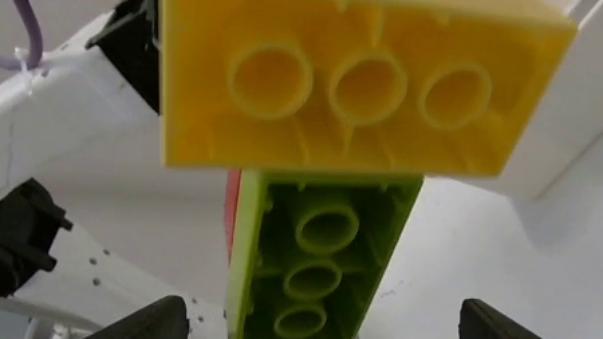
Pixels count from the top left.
Input: What distance lies between the yellow lego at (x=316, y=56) and the tips of the gripper?
Output: ~0.086 meters
